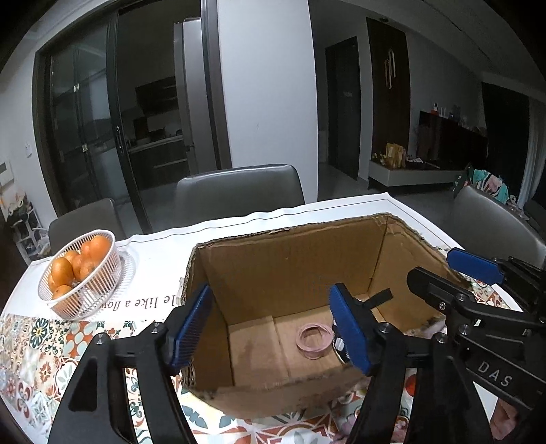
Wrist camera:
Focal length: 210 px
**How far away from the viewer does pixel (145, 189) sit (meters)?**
roughly 2.846 meters

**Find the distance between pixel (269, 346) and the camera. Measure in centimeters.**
roughly 24.2 centimeters

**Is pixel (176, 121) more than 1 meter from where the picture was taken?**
yes

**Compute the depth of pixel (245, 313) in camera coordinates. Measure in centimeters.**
roughly 26.1 centimeters

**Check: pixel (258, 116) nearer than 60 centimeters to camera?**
no

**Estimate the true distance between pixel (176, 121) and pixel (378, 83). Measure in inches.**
roughly 114.4 inches

